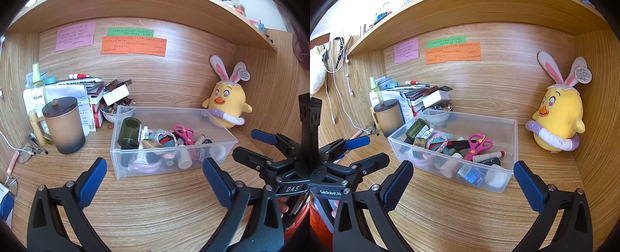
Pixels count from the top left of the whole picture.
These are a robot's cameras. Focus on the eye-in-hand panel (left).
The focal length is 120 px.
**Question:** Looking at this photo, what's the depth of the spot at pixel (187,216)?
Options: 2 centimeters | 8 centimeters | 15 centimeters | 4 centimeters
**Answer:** 15 centimeters

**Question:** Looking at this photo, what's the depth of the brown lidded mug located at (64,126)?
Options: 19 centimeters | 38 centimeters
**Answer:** 19 centimeters

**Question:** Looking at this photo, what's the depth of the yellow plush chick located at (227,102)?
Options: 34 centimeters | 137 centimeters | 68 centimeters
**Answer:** 34 centimeters

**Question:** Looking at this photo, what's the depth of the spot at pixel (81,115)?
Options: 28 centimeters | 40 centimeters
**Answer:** 28 centimeters

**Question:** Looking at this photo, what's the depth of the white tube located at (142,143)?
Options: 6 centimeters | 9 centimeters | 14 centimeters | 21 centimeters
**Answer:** 21 centimeters

